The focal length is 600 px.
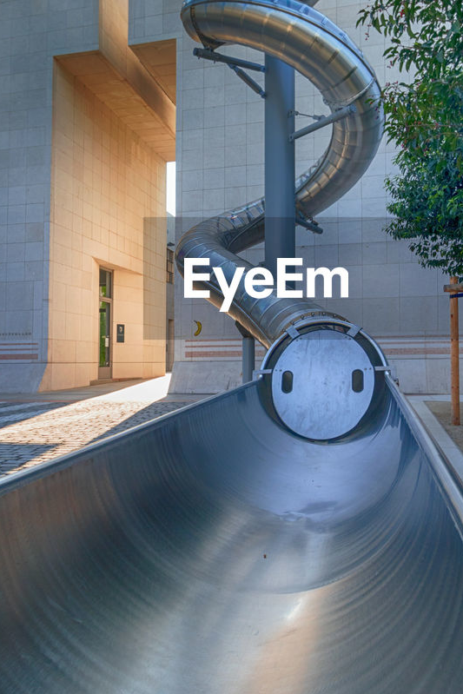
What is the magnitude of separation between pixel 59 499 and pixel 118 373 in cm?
1896

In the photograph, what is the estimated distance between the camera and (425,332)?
1350 centimetres

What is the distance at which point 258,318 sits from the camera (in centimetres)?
887

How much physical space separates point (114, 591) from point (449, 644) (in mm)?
1004

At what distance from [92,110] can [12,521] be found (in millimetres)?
18288

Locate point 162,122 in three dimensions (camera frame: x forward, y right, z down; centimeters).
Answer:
(1982, -236, -773)

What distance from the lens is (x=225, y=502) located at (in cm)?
305

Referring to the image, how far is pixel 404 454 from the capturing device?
2.93 m

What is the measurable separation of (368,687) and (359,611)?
404 millimetres

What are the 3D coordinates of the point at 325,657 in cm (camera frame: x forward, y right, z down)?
(158, 24, 76)

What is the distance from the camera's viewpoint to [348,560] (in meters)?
2.28

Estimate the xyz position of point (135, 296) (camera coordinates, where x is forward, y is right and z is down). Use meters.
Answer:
(21.34, -3.39, -1.85)

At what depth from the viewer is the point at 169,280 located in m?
28.6

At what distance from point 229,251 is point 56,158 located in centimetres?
744

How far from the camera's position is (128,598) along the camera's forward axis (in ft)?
6.12

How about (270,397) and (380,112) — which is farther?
(380,112)

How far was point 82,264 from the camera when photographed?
1743 cm

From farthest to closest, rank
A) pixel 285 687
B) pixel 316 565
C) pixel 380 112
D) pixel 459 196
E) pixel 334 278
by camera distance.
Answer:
pixel 334 278 → pixel 380 112 → pixel 459 196 → pixel 316 565 → pixel 285 687

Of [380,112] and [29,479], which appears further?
[380,112]

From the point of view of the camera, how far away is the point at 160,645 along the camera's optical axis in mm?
1749

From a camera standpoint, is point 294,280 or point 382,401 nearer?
point 382,401

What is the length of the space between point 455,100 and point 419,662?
3.52 meters

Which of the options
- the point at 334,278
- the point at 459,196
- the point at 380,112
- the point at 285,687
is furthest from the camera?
the point at 334,278
